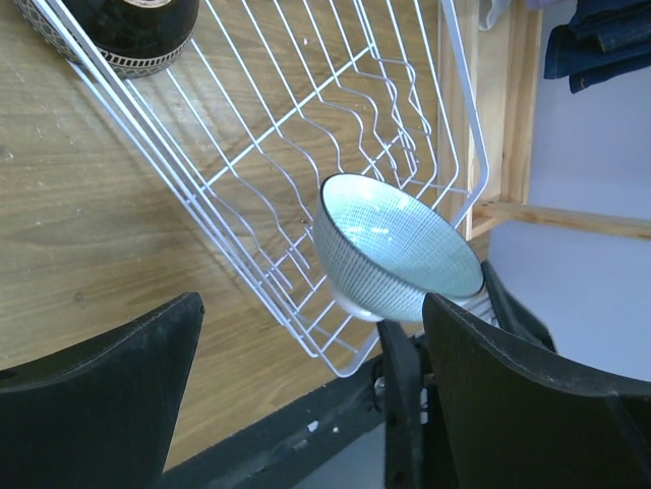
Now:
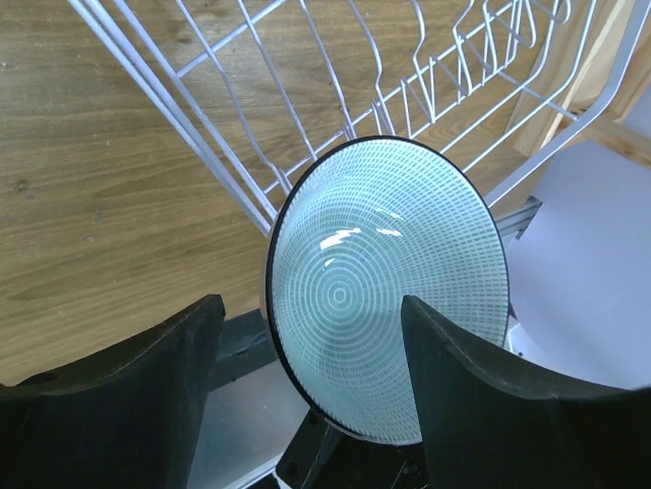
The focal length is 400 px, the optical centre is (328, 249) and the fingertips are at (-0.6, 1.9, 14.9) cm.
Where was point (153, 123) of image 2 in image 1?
[170, 243]
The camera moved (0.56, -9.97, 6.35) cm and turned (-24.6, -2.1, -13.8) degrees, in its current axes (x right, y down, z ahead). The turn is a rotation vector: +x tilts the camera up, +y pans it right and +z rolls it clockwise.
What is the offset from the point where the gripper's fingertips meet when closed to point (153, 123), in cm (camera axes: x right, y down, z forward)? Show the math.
Match in image 1: (170, 243)
Lens distortion: small
With the camera's turn undone = (170, 243) rotated by (24.6, 2.1, 13.8) degrees = (197, 19)
Parallax in y = 19 - 123 = -104 px
Pixels from centre = 19 - 249 = -230 px
Depth = (focal length * move down - pixels from centre * move ahead) / parallax = (400 * (-9.97) - (-230) * 6.35) / (-104) = (-3988 - (-1460.5)) / (-104) = -2527.5 / (-104) = 24.3 cm
Right of the camera ~ -10.8 cm
Down from the camera ~ -7.7 cm
From the fingertips = (right, down, depth) - fingertips = (-10.8, -7.7, 24.3) - (-0.6, 1.9, 14.9) = (-10.2, -9.6, 9.4) cm
Between the fingers? no
